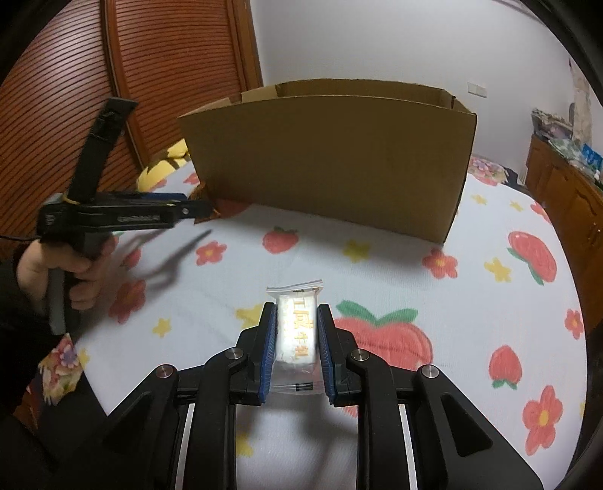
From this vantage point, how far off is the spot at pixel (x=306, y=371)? 10.0 centimeters.
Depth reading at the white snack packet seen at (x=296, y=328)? 10.8 centimeters.
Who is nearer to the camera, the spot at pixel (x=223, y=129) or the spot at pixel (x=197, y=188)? The spot at pixel (x=223, y=129).
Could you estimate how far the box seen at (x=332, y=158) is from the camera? 18.3 centimeters.
